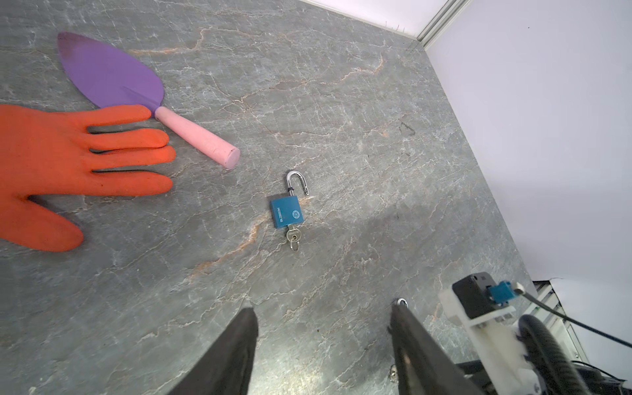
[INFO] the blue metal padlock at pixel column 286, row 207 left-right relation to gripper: Left
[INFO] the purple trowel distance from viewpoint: 24.8 centimeters
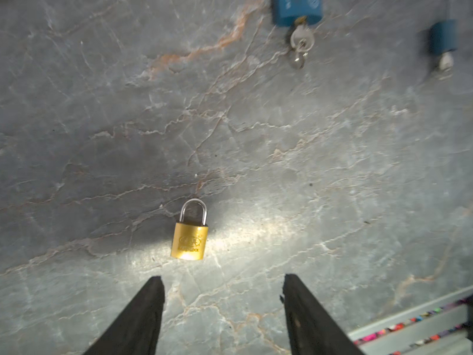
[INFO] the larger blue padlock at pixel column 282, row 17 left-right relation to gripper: Right
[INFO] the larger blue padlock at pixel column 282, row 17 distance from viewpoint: 14.8 centimeters
